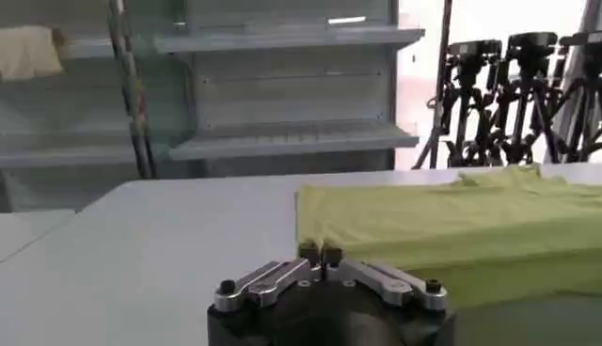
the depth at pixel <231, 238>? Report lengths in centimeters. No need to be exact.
40 cm from the camera.
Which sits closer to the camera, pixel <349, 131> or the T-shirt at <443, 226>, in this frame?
Going with the T-shirt at <443, 226>.
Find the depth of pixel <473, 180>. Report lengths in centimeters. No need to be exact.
Approximately 53 cm.
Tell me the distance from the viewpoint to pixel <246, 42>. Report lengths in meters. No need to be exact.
Around 1.01 m.
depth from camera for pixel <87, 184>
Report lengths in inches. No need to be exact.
It's roughly 57 in from the lens.
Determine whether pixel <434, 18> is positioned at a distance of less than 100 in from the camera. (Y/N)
Y
